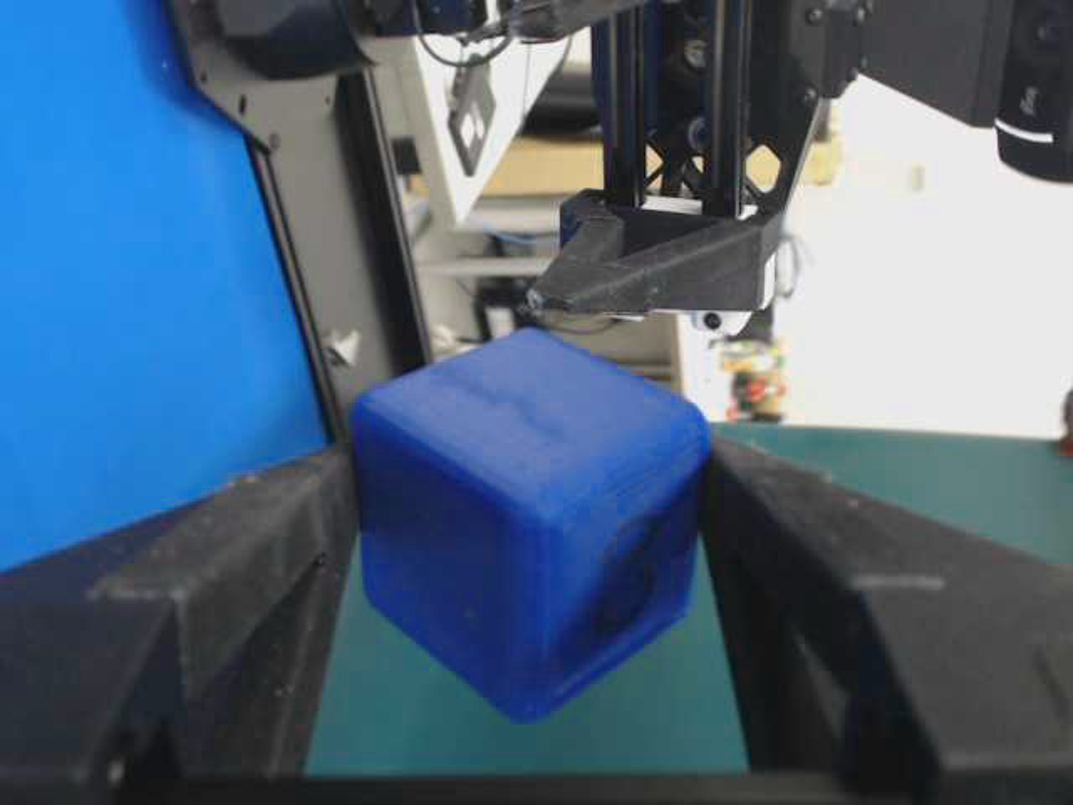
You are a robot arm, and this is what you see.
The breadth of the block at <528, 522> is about 5.4 centimetres.
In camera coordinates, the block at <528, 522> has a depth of 13.0 centimetres.
